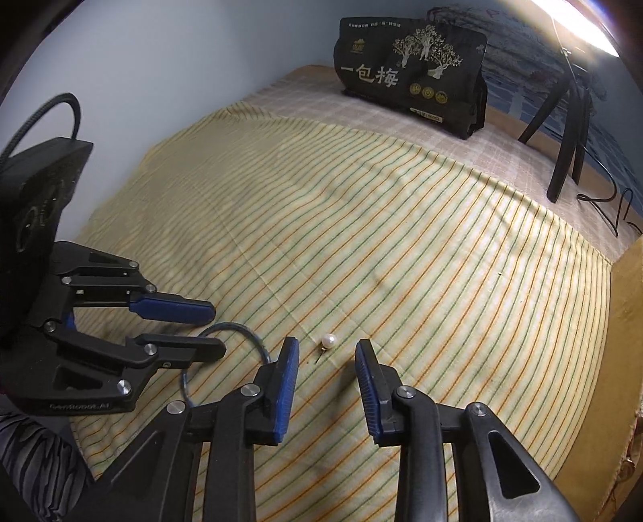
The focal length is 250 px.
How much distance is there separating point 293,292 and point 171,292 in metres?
0.107

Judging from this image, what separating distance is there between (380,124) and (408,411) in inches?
11.90

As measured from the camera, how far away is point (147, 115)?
276 mm

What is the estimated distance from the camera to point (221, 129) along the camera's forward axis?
307 mm

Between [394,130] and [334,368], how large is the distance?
26.4 centimetres

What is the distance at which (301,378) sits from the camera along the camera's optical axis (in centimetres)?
13.1

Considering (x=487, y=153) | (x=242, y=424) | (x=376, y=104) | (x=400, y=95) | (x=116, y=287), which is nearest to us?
(x=242, y=424)

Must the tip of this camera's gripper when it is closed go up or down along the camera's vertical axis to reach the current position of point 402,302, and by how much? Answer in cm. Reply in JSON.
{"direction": "up", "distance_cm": 2.2}

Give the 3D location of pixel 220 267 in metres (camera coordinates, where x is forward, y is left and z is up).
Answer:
(0.178, 0.079, 0.009)

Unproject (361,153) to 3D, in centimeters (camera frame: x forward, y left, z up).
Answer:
(22.3, -3.8, 12.6)

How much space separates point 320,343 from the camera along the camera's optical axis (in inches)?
5.52

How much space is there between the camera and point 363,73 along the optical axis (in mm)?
265

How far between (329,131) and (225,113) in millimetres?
226

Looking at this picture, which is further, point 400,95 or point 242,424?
point 400,95

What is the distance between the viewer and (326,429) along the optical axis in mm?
115

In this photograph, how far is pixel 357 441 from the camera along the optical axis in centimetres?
10.9

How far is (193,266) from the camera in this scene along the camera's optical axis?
0.604 feet

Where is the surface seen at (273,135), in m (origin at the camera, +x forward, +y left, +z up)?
(0.266, 0.063, 0.179)

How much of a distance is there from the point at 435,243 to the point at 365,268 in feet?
0.181

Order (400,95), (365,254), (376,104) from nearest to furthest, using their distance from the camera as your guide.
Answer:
1. (365,254)
2. (400,95)
3. (376,104)

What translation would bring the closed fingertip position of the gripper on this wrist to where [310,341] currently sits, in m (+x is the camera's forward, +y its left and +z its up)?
(0.012, 0.009, 0.000)

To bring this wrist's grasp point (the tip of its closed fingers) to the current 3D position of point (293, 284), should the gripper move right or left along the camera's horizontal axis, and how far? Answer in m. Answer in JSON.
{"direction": "left", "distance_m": 0.021}

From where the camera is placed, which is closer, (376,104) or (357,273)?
(357,273)

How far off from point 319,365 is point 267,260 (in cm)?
8.4

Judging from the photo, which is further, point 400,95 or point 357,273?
point 400,95

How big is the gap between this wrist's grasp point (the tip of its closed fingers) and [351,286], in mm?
45

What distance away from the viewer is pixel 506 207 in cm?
16.8
